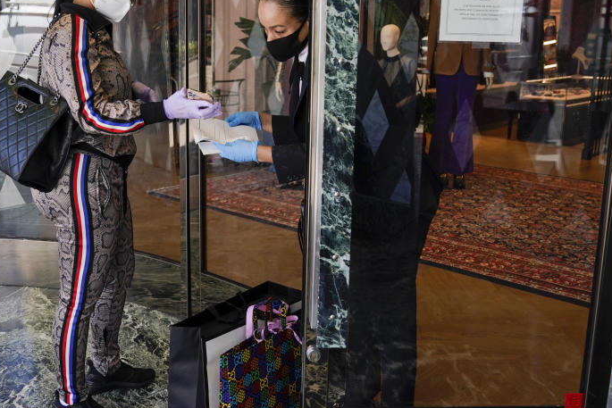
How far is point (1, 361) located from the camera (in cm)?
266

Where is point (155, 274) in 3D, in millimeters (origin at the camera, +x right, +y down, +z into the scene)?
(-709, 331, 3173)

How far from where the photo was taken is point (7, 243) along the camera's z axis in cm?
339

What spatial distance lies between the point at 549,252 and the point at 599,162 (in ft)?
0.85

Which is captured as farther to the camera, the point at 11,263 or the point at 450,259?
the point at 11,263

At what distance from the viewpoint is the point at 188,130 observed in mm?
2780

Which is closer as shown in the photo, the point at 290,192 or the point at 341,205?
the point at 341,205

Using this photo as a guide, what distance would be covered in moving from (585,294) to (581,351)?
164 millimetres

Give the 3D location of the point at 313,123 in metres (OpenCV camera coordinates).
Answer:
(0.02, -0.19, 1.60)

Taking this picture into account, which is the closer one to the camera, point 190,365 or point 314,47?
point 314,47

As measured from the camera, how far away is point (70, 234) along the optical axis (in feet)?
6.57

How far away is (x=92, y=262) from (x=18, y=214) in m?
1.59

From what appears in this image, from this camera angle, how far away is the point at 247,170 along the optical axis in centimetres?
249

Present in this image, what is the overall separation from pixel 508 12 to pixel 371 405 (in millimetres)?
1081

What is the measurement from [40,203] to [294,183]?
0.84m

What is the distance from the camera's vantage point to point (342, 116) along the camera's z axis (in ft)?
5.25

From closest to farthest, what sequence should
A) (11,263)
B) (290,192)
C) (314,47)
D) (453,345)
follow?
(314,47), (453,345), (290,192), (11,263)

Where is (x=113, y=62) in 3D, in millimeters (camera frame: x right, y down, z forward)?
(-578, -423, 2006)

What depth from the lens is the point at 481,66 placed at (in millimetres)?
1681

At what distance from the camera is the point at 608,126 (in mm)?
1691

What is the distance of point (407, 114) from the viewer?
5.53 ft

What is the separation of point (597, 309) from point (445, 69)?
2.46ft

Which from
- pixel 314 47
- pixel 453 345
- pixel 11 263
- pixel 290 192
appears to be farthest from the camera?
pixel 11 263
